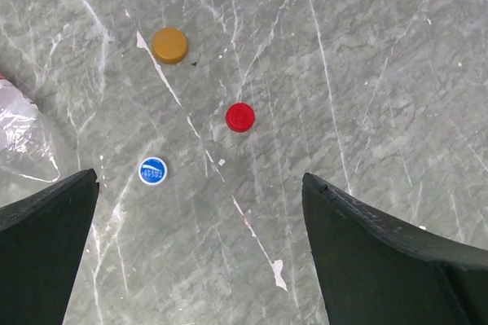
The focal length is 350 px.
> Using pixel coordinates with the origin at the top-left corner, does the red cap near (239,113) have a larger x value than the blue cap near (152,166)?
Yes
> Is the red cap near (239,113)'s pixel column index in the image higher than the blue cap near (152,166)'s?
Yes
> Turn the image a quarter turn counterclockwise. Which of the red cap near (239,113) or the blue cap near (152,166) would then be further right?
The blue cap
